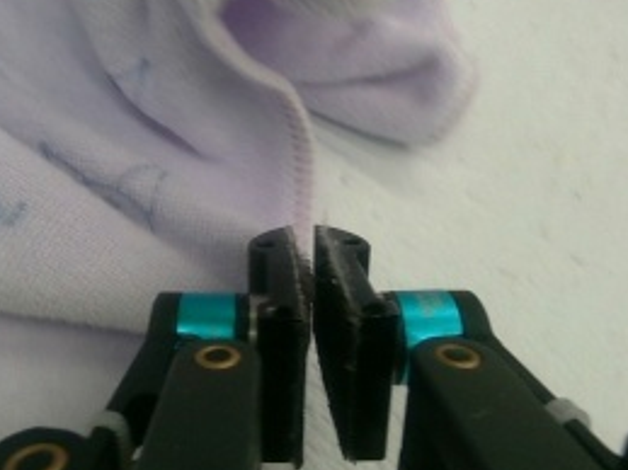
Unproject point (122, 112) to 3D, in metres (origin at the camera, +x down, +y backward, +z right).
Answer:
(-0.028, -0.118, -0.044)

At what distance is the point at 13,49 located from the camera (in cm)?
11.8

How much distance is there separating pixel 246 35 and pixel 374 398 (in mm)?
89

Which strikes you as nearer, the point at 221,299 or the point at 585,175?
the point at 221,299

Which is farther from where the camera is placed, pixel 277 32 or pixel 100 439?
pixel 277 32

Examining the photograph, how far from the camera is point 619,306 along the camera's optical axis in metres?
0.158

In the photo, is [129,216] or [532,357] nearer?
[129,216]

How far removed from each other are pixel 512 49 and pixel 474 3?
0.023 metres

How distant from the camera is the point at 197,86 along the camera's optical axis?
0.380 feet

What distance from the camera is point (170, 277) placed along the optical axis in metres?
0.099

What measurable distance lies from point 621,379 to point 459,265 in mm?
51

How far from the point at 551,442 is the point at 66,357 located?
2.97 inches

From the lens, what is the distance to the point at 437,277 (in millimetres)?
142

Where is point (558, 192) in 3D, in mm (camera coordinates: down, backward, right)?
(-13, -171, 74)

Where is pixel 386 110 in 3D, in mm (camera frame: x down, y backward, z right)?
(-35, -152, 20)

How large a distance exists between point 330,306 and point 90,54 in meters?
0.086

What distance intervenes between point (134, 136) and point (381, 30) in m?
0.072

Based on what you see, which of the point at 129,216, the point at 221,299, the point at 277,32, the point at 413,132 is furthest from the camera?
the point at 413,132

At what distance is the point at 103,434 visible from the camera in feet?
0.180

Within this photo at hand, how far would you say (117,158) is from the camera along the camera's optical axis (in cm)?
10.9

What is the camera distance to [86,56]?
4.78 inches

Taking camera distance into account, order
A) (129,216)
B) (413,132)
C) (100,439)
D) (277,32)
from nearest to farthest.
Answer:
1. (100,439)
2. (129,216)
3. (277,32)
4. (413,132)

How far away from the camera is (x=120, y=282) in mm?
93
